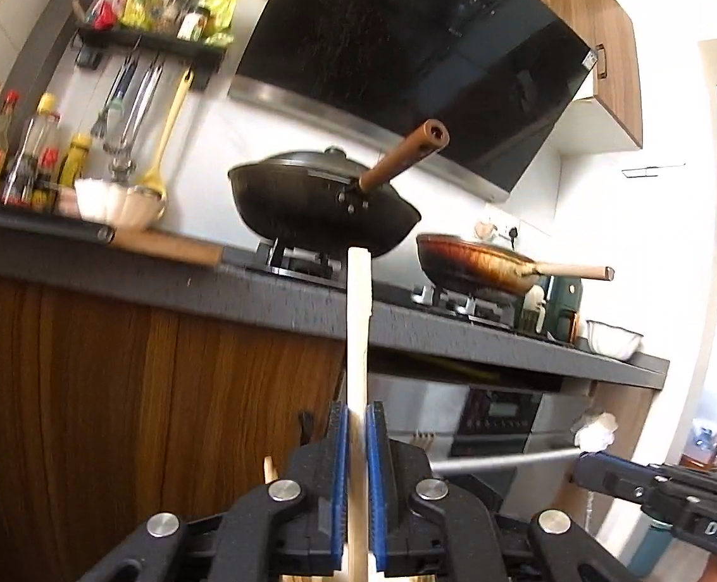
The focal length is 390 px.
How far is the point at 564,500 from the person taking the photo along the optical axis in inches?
28.32

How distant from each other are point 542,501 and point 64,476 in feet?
2.787

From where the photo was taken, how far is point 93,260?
0.289m

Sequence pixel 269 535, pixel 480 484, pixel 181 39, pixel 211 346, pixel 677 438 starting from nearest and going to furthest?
1. pixel 269 535
2. pixel 211 346
3. pixel 480 484
4. pixel 181 39
5. pixel 677 438

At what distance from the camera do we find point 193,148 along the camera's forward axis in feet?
2.746

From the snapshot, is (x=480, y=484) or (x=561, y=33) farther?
(x=561, y=33)

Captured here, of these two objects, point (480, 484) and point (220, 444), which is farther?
point (480, 484)

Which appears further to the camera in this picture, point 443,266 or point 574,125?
point 574,125

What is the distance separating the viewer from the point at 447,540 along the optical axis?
0.200ft

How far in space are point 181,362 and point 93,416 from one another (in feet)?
0.386

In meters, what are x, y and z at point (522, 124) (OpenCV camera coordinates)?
(0.484, -0.501, 1.013)

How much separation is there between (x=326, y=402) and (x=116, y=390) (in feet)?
0.772

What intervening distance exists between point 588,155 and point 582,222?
0.282m

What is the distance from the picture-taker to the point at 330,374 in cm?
43.2

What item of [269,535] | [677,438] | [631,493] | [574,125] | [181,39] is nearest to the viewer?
[269,535]

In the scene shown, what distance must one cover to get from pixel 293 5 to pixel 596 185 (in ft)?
3.847

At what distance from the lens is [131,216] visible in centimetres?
46.7

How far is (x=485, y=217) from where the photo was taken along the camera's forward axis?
1.231 m

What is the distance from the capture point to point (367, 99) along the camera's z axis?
2.958ft

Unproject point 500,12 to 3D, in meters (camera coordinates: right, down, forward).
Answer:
(0.369, -0.738, 0.781)

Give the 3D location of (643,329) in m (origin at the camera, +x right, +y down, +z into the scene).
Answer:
(0.887, 0.102, 0.973)

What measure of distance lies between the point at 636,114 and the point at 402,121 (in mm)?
879

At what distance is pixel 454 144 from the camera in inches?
40.60
